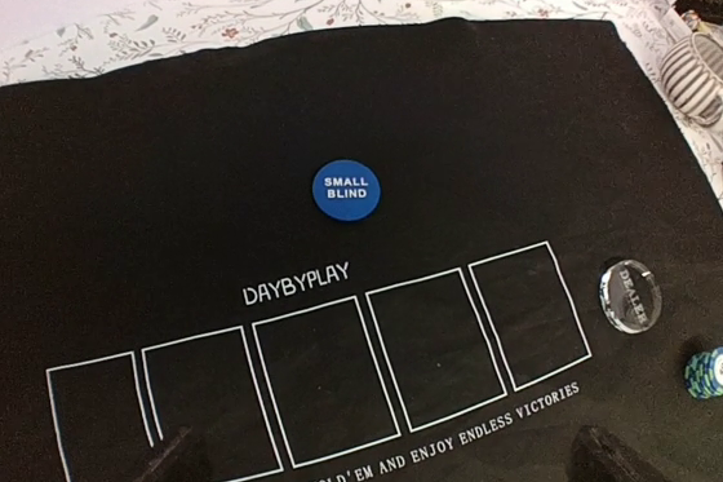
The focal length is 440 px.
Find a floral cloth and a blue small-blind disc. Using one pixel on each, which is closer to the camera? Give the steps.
Floral cloth: at (235, 13), depth ~ 37.5 cm
Blue small-blind disc: at (345, 186), depth ~ 31.7 cm
Depths: 31.7 < 37.5
Closer: blue small-blind disc
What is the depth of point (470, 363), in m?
0.284
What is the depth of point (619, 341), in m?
0.307
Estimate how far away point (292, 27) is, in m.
0.377
